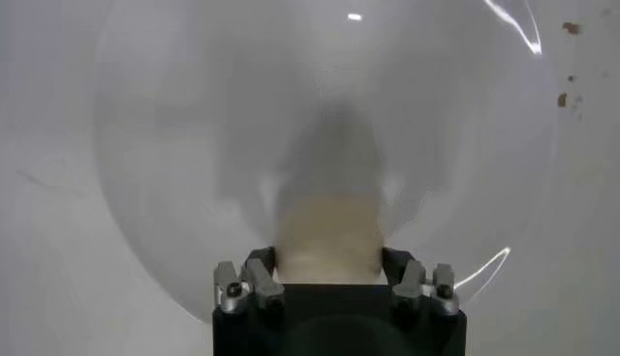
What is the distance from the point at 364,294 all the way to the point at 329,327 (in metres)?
0.033

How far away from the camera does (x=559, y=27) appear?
24.4 centimetres

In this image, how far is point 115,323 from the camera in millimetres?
234

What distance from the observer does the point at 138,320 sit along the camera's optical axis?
0.771 ft

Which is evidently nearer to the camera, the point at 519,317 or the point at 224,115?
the point at 224,115

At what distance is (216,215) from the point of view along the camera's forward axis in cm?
23.1

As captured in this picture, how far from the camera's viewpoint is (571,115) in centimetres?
25.2

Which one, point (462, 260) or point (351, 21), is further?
point (462, 260)

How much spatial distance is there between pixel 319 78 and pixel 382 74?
47 millimetres

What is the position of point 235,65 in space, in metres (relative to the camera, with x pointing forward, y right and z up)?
(0.222, -0.055, 0.080)

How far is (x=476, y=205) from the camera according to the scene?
250 mm

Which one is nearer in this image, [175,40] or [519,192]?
[175,40]

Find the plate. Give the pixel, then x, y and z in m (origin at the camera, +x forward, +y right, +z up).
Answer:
(194, 145), at (0.224, -0.085, 0.024)

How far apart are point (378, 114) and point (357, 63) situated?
0.040 meters

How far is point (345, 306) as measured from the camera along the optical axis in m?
0.148

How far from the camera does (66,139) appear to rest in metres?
0.219

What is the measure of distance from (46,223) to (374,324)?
0.770 ft

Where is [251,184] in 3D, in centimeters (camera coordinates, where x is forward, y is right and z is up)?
(23.2, -4.6, -0.4)
